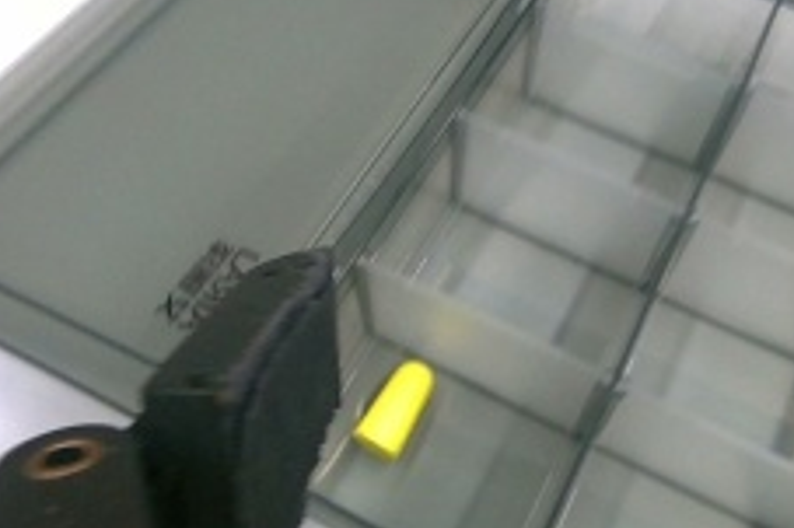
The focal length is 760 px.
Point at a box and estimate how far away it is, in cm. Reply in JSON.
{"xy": [575, 131], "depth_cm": 24.9}
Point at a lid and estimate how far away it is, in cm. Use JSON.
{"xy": [183, 141], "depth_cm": 23.4}
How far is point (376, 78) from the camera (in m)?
0.252
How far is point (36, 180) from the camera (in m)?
0.224
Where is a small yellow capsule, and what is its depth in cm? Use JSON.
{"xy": [386, 428], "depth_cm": 18.3}
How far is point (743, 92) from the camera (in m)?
0.207
